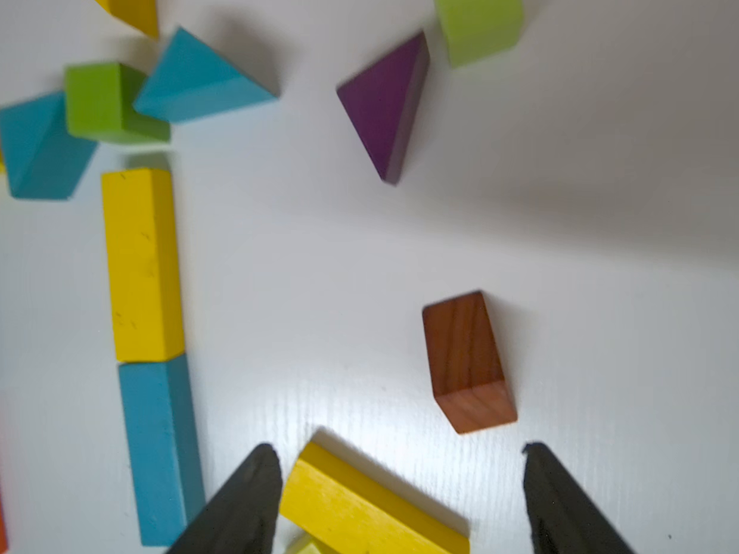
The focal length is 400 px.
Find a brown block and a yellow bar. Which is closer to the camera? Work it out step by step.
Brown block: pixel (471, 393), depth ≈ 16.6 cm
Yellow bar: pixel (137, 192), depth ≈ 20.0 cm
Comparison: 16.6 < 20.0
Closer: brown block
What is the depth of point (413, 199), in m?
0.190
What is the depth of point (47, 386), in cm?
22.7
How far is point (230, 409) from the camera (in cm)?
21.0
